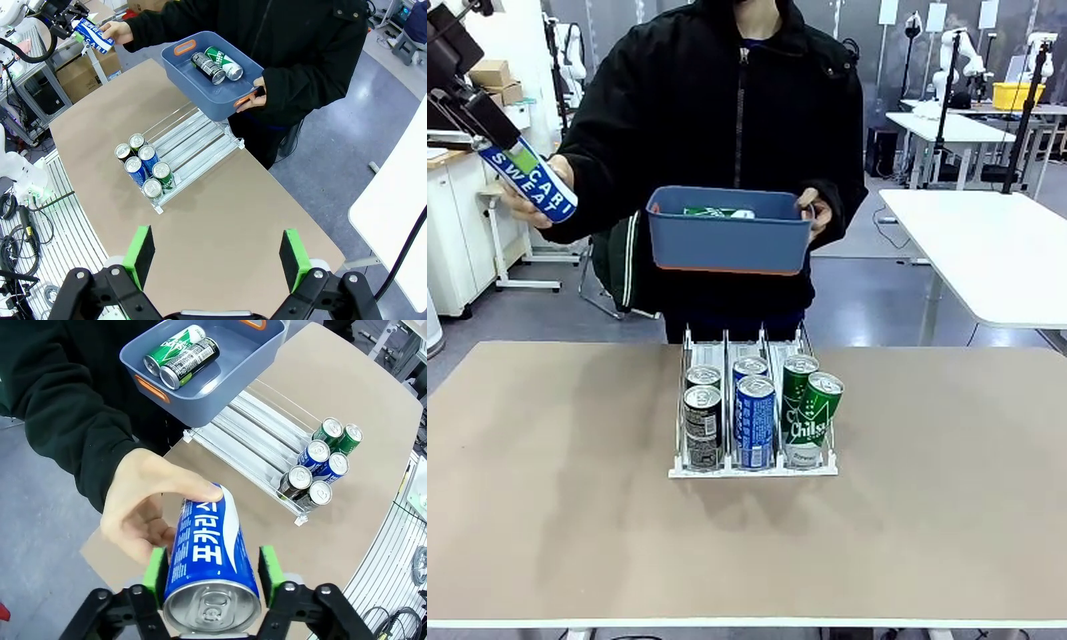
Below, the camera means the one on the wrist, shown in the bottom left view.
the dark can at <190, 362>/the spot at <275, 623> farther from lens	The dark can at <190, 362>
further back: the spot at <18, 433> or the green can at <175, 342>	The spot at <18, 433>
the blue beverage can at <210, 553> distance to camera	12.4 centimeters
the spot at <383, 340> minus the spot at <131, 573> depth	63.7 centimeters
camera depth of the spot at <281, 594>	9.6 centimeters
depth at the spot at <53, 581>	131.9 centimeters
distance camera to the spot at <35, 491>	150.4 centimeters
